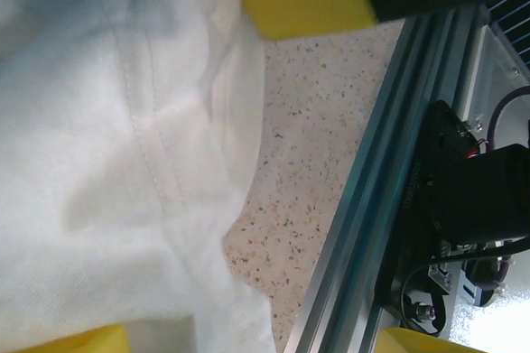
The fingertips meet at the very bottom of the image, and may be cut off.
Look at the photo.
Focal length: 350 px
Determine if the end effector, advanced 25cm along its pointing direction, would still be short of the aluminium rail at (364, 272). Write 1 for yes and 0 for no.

0

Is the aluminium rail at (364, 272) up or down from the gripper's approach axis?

Down.

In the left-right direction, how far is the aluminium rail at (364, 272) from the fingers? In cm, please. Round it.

7cm to the right.

